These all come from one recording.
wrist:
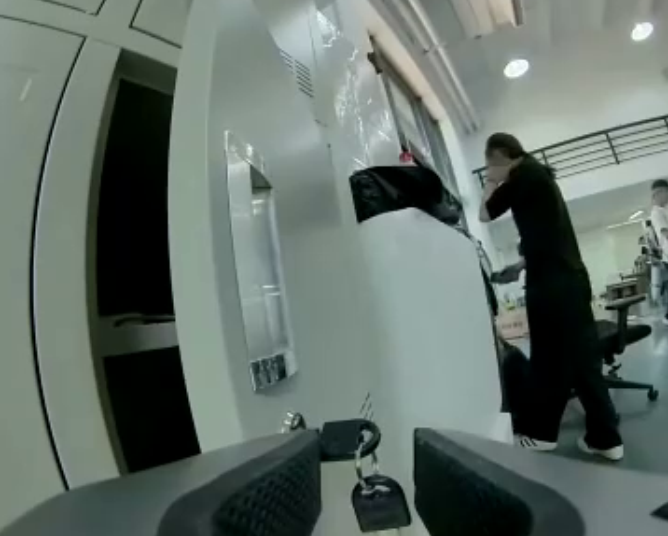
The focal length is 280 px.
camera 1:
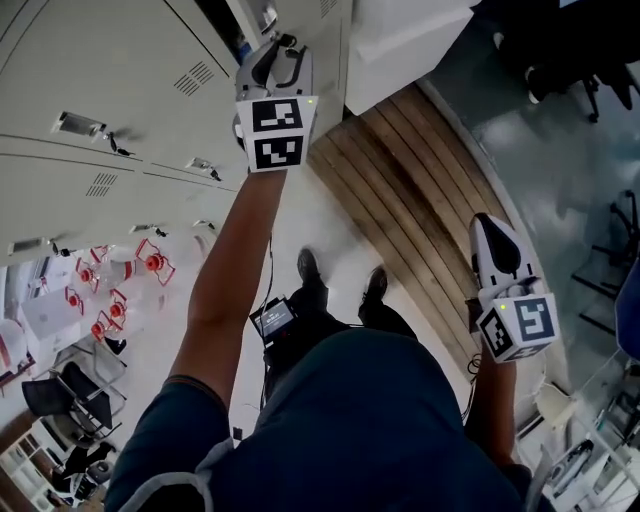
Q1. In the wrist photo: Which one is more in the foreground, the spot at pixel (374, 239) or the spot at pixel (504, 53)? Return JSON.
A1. {"estimate": "spot at pixel (374, 239)"}

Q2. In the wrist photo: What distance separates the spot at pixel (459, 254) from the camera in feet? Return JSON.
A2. {"estimate_ft": 2.0}

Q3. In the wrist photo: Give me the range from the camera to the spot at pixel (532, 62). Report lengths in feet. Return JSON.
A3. {"estimate_ft": 14.8}

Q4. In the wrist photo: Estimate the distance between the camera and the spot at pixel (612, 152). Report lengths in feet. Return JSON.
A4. {"estimate_ft": 14.4}

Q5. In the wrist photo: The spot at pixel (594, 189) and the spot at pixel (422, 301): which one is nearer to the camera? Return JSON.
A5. {"estimate": "spot at pixel (422, 301)"}

